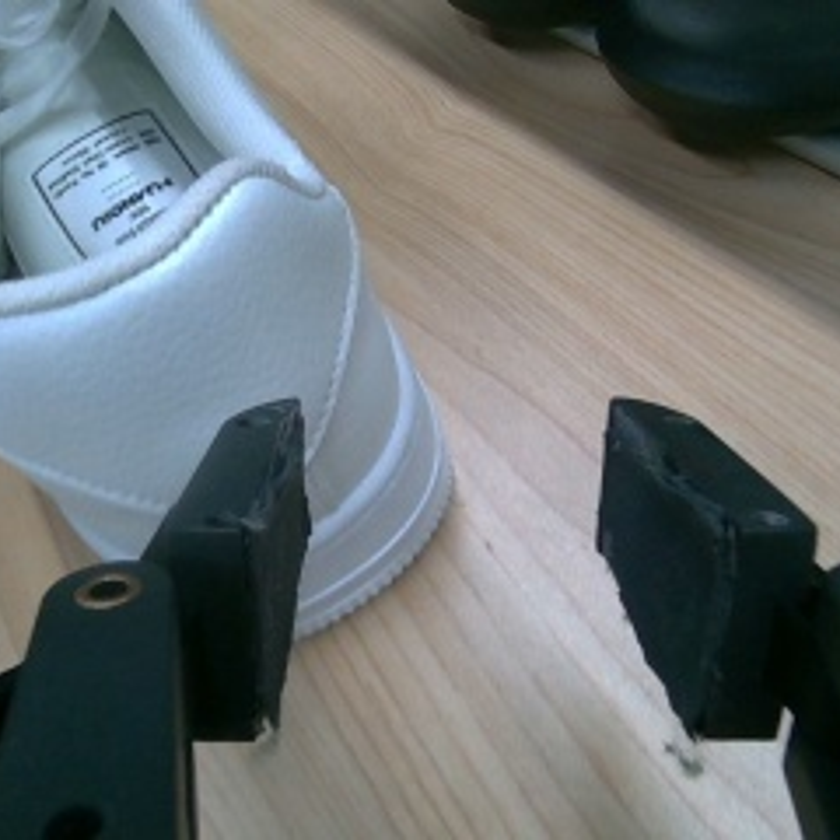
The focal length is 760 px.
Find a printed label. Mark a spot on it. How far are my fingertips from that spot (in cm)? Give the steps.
Where the fingertips would meet: at (453, 463), depth ≈ 11.2 cm
Printed label: at (141, 183), depth ≈ 15.5 cm
Ahead = object depth - fingertip depth = 15.5 - 11.2 = 4.3 cm
Right of the fingertips ≈ -6.0 cm
Down from the fingertips ≈ -5.5 cm
Distance = √(ahead² + right² + down²) = √(4.3² + (-6.0)² + (-5.5)²) = 9.2 cm
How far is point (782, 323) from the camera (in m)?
0.185
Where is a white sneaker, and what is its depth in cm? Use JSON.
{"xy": [169, 306], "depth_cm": 10.4}
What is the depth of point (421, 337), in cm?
20.9
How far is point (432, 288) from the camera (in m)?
0.217
